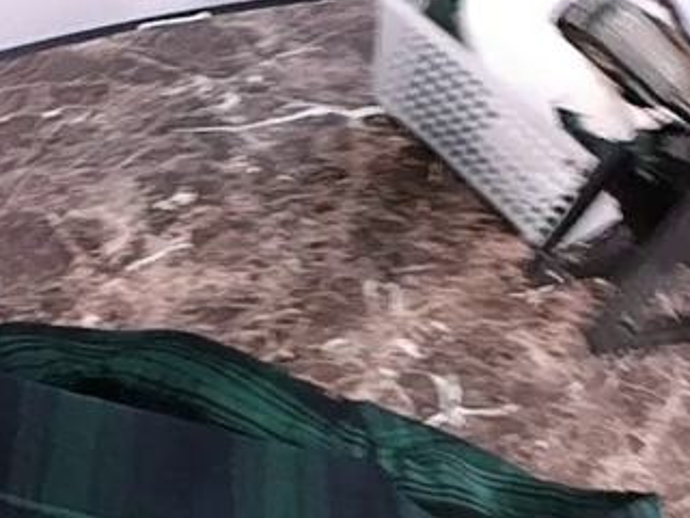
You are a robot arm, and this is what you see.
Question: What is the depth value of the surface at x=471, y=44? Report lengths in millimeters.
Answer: The camera is 552 mm from the surface at x=471, y=44.

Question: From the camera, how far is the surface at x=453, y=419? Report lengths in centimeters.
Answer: Depth: 41.4 cm.

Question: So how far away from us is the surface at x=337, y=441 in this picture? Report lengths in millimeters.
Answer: 343 mm.

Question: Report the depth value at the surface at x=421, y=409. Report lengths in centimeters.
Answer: 41.0 cm.

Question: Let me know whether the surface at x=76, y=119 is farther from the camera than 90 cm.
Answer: No.

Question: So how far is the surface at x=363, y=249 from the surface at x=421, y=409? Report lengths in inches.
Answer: Somewhere around 4.6 in.

